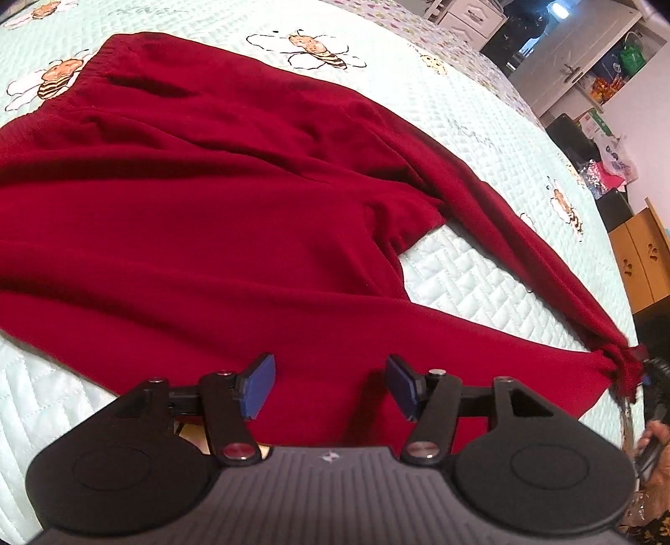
the point at (240, 152) vs the point at (107, 221) farther - The point at (240, 152).
depth separation the point at (228, 282) to the point at (204, 106) - 4.7 centimetres.
greater camera distance (the point at (314, 122), the point at (403, 316)) - The point at (314, 122).
depth to the point at (375, 377) - 14.8 centimetres.
